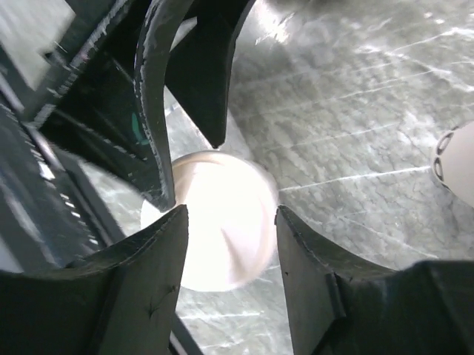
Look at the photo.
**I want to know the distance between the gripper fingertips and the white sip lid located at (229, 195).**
0.019 meters

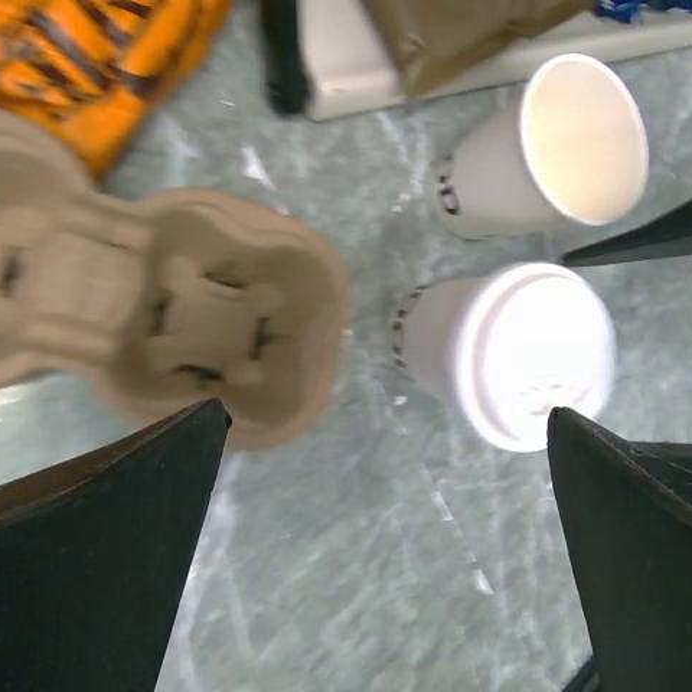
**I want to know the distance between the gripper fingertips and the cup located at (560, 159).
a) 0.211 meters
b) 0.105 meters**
a

